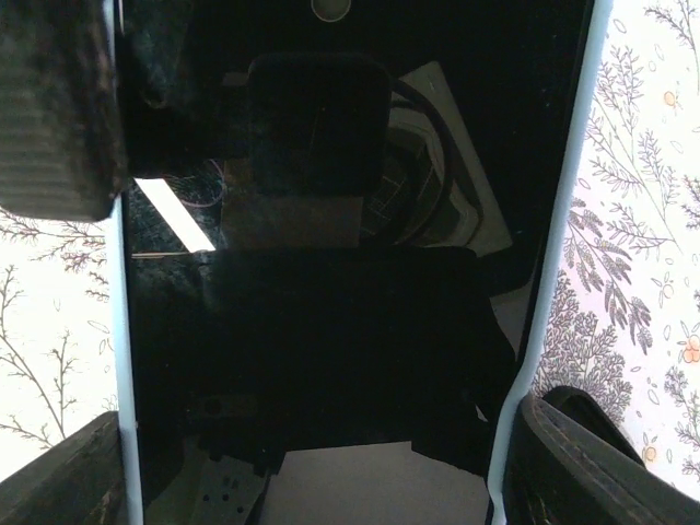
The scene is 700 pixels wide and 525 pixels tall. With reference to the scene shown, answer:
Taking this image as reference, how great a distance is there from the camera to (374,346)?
83 millimetres

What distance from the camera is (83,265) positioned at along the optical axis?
17.9 centimetres

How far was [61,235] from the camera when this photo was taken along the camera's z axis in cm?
17.6

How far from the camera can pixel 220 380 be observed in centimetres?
8.0

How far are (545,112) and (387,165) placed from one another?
2.7 cm

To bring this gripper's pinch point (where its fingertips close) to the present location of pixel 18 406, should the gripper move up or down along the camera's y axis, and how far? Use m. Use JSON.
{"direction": "down", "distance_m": 0.020}

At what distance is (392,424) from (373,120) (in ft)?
0.177

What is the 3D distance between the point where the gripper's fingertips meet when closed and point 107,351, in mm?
126

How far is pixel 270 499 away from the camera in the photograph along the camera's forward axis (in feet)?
0.286

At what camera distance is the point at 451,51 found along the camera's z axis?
0.246ft

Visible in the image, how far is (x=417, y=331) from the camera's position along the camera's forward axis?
0.084 m

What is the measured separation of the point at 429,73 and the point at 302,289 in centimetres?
4.0

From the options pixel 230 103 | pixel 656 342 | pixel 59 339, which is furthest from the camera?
pixel 656 342

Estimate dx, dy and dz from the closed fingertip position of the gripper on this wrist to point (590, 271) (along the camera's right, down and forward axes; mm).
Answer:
(138, -30, 176)

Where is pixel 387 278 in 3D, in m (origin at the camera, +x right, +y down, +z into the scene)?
(0.006, 0.003, 0.081)

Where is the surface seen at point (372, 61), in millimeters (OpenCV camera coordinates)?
(3, -31, 73)

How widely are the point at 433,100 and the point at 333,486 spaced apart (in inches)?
2.81

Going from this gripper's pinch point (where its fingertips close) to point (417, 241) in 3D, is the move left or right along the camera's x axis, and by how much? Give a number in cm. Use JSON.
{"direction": "right", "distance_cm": 1.7}

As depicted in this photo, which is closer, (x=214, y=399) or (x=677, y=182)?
(x=214, y=399)

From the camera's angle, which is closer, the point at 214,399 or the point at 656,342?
the point at 214,399

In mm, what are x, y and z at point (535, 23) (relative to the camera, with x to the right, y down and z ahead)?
(29, -38, 76)

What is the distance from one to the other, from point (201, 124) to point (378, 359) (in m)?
0.049

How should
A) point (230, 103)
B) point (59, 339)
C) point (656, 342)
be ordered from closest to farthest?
point (230, 103) < point (59, 339) < point (656, 342)

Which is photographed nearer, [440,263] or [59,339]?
[440,263]

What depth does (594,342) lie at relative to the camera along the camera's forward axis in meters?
0.270

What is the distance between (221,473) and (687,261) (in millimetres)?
313

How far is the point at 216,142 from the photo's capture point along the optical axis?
2.79 inches
